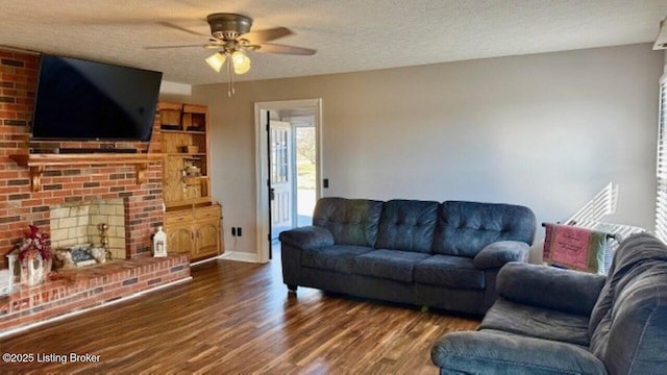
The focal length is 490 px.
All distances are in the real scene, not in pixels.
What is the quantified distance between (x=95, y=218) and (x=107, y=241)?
11.4 inches

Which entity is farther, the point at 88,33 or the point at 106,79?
the point at 106,79

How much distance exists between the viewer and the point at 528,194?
4.73 metres

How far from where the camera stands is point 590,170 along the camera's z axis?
14.6 ft

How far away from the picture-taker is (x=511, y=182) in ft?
15.8

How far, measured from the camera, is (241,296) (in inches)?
191

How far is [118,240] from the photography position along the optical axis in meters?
5.42

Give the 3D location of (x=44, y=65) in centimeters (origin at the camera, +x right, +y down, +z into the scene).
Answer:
(-246, -104, 415)

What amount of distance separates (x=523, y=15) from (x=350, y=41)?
4.45 ft

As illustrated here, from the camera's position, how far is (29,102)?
448 centimetres

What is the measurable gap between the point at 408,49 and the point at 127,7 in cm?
235

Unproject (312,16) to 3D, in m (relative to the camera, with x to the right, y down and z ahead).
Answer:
(-0.14, -1.14, 3.26)

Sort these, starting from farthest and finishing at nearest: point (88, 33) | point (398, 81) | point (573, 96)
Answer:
point (398, 81) → point (573, 96) → point (88, 33)

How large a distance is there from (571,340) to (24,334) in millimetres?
3912

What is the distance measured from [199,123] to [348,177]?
2.25 metres

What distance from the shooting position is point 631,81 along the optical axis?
426cm

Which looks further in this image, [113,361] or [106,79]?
[106,79]

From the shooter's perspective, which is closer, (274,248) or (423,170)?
(423,170)

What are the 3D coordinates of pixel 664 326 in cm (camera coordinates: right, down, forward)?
(112, 47, 165)

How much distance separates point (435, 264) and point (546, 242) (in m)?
0.93

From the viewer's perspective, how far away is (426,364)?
10.7 ft

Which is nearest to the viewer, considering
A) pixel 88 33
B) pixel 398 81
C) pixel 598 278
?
pixel 598 278

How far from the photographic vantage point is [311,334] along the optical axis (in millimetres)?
3805
